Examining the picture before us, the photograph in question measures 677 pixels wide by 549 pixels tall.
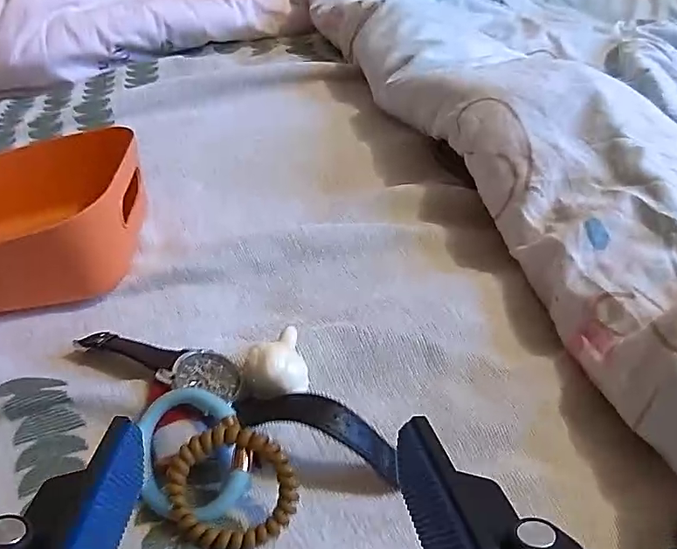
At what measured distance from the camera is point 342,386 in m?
0.28

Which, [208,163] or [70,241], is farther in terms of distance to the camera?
[208,163]

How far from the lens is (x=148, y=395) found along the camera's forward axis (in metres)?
0.26

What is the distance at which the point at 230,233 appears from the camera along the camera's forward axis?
0.38 m

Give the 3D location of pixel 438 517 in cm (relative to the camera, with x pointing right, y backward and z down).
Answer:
(1.8, -8.7, 4.2)

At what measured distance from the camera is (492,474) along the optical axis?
239mm

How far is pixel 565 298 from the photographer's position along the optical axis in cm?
29.3

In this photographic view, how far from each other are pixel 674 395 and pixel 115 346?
0.29 meters

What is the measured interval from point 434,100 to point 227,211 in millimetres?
198

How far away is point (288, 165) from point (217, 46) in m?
0.40

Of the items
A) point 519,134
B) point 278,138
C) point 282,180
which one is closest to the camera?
point 519,134

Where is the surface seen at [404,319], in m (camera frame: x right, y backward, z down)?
(0.038, -0.309, 0.026)

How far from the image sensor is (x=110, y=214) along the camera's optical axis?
0.31 meters

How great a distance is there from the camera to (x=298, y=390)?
0.25 metres

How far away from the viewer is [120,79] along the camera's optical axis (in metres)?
0.66

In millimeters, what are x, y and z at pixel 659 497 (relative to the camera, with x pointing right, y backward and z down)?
(170, -227, 111)

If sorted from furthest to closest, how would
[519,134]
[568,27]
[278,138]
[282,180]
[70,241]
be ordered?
1. [568,27]
2. [278,138]
3. [282,180]
4. [519,134]
5. [70,241]

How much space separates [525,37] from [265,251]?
0.56 meters

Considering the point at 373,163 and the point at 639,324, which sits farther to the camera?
the point at 373,163

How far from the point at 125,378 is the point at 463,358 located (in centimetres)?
18.4

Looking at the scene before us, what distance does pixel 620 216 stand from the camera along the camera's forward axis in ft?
0.99

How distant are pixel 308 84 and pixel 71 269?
0.42 meters

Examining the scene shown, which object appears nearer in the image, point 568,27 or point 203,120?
point 203,120
